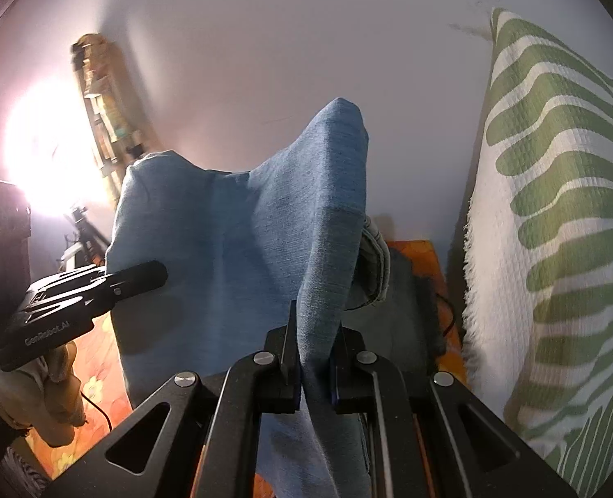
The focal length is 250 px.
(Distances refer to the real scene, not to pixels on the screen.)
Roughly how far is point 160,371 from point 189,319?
47mm

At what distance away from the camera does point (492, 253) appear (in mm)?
245

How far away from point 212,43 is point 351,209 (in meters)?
0.349

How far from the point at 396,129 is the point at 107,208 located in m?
0.629

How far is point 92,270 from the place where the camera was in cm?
15.3

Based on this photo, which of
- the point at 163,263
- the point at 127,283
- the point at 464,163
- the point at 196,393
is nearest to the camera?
the point at 196,393

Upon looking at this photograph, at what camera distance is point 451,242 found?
437mm

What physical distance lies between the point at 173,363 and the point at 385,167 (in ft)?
1.193

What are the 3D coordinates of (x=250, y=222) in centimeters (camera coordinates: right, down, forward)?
(-3.8, -1.8, 17.1)

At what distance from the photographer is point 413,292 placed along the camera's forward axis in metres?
0.310

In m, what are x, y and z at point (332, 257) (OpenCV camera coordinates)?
(0.009, 0.003, 0.089)

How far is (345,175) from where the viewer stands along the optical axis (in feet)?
0.316

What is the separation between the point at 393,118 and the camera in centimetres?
30.8

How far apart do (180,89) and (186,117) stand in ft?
0.165

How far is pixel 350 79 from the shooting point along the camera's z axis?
0.918 ft

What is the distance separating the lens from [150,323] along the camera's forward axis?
6.21 inches

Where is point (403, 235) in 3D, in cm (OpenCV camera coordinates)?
(17.7, -2.5, 44.2)

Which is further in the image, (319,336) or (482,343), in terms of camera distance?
(482,343)

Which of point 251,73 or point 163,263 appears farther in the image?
point 251,73

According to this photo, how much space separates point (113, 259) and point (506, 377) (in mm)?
408

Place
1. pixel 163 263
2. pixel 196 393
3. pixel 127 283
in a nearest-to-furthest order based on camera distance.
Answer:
pixel 196 393, pixel 127 283, pixel 163 263

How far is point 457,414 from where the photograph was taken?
0.164 feet

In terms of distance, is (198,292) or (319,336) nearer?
(319,336)
